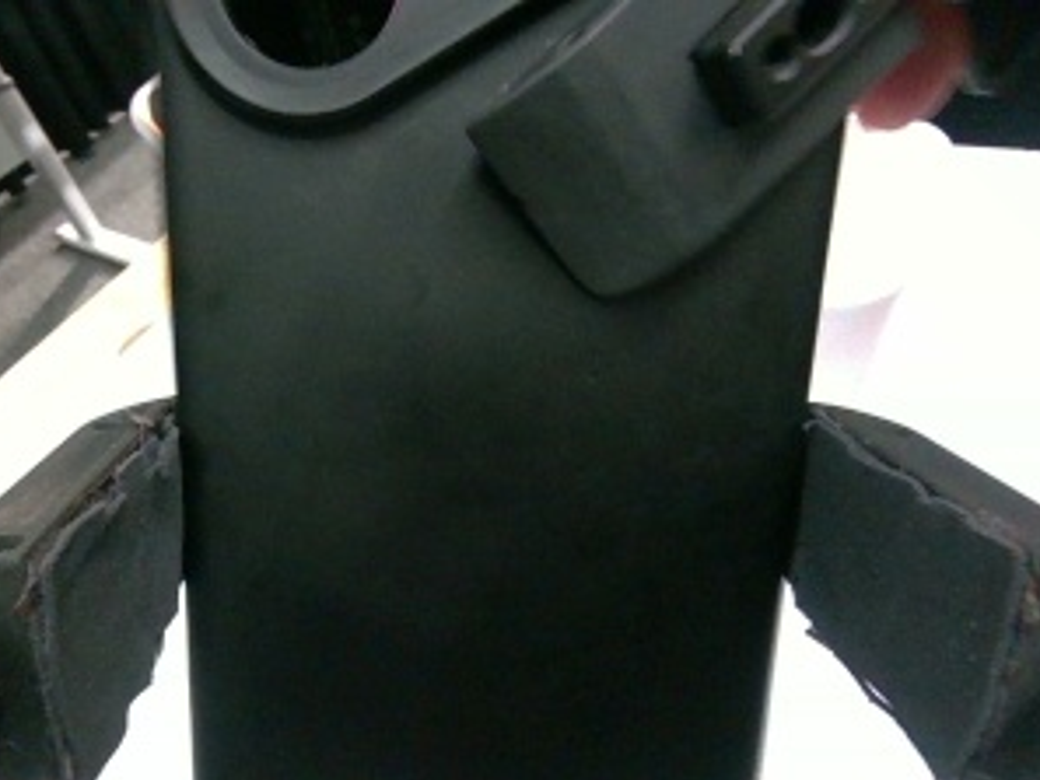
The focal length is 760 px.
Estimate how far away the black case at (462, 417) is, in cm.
8.5
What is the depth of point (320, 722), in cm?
8.7
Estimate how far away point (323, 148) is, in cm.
7.6
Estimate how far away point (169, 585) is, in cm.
8.7
